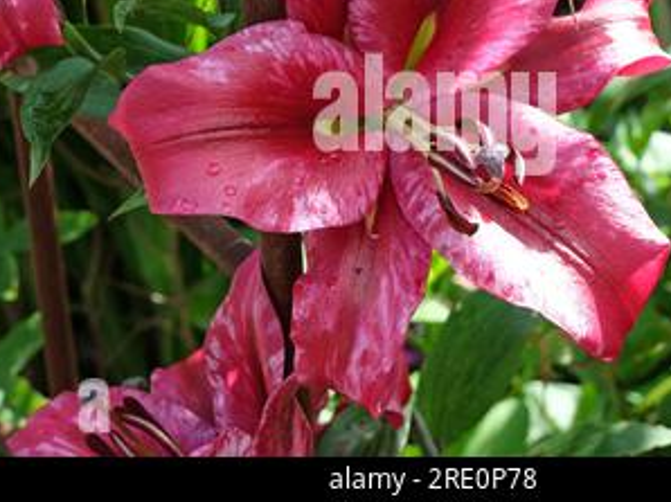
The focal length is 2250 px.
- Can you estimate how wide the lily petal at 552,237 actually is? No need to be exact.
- A grasp on the lily petal at 552,237 requires a jaw opening of about 6 cm.
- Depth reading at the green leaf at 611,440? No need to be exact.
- The camera is separated from the green leaf at 611,440 by 103 cm.
